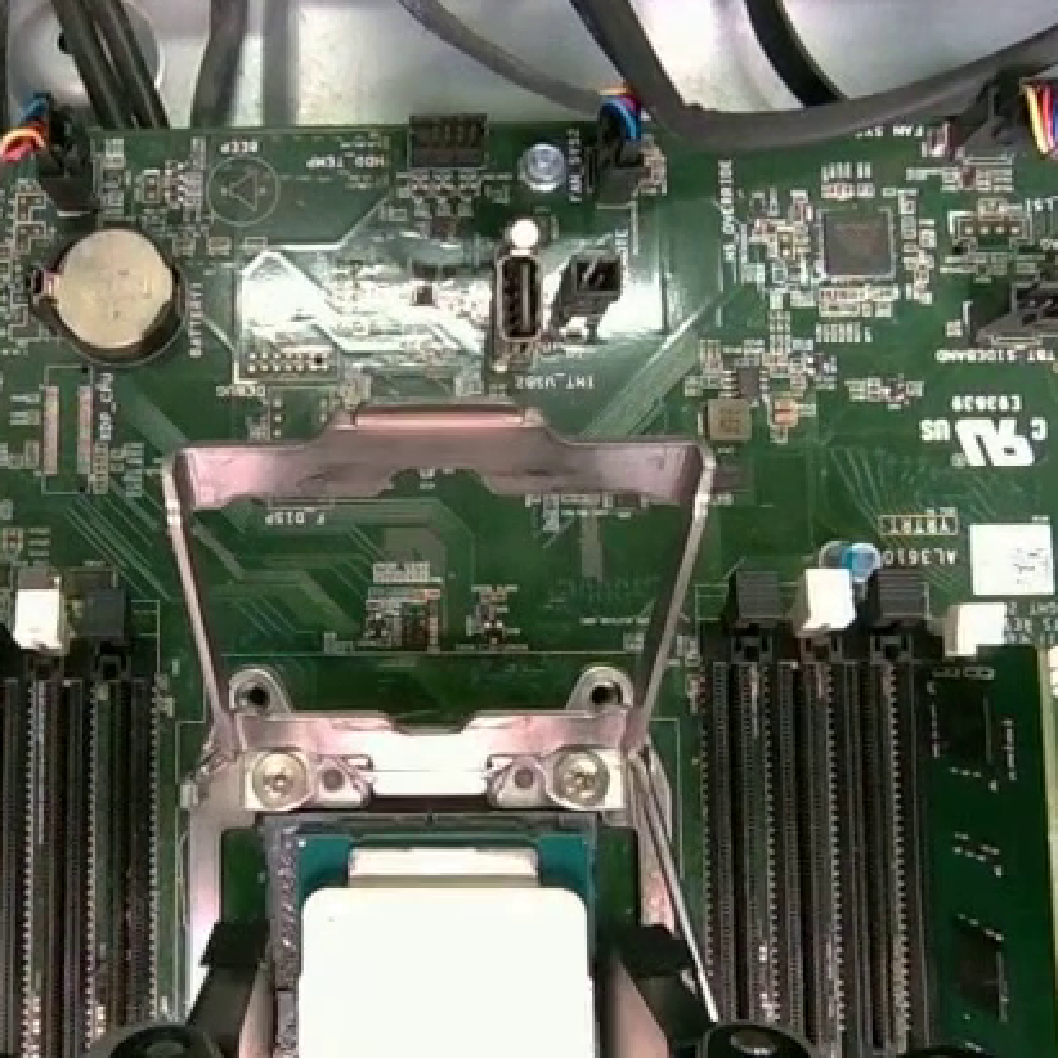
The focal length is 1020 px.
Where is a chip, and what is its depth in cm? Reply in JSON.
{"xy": [855, 232], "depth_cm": 16.8}
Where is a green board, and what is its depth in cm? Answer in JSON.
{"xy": [804, 289], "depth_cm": 16.8}
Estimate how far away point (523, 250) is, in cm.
15.6
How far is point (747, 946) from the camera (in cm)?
15.7
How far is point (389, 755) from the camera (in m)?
0.156
